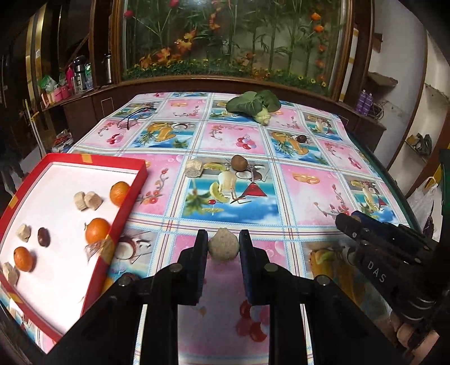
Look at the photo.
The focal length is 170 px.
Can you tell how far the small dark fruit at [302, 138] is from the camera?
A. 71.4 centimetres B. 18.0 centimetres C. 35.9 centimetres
C
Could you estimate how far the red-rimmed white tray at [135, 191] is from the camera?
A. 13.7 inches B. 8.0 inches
B
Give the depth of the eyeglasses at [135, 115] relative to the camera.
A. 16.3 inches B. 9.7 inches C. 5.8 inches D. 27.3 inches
A
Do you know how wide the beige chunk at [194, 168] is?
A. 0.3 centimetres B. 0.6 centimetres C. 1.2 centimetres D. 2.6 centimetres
D
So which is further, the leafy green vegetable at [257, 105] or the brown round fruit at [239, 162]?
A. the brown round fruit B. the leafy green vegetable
B
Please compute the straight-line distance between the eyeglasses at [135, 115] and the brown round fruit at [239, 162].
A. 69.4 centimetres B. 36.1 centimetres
B
